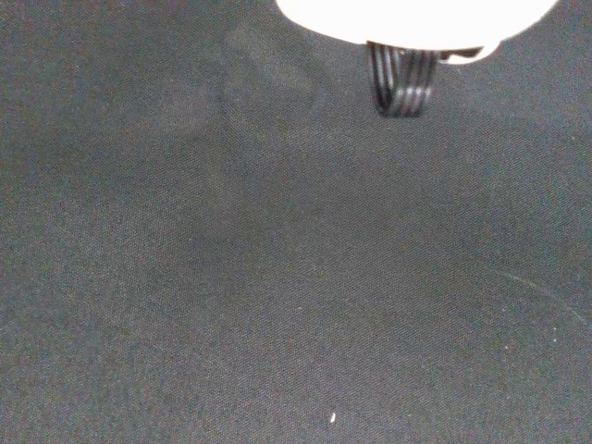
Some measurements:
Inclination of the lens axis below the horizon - 83 deg
